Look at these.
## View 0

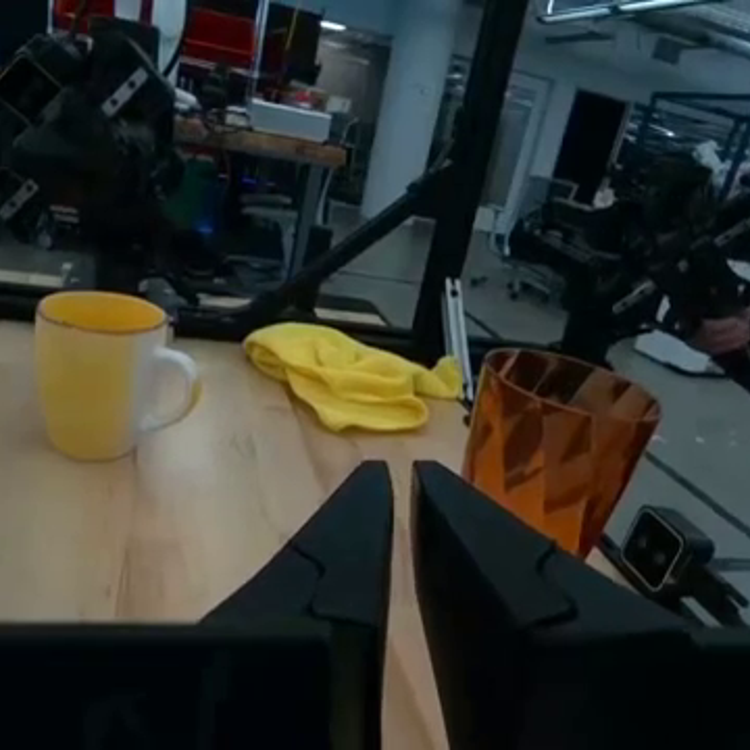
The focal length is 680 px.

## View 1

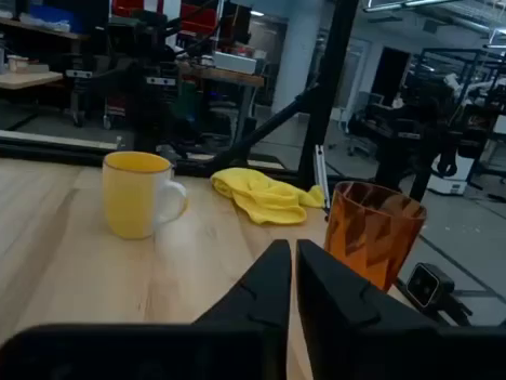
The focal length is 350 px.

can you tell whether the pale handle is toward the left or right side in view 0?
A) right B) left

B

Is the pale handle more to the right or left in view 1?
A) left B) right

A

